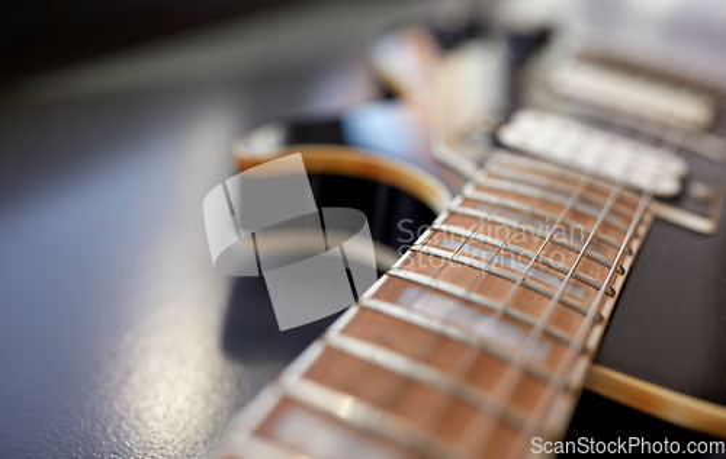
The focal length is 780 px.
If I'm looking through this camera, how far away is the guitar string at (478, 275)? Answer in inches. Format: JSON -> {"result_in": 8.5}
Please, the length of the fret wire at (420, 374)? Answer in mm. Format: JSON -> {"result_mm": 54}
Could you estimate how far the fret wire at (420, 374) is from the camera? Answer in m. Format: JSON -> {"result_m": 0.179}
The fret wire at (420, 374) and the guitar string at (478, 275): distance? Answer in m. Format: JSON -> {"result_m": 0.046}
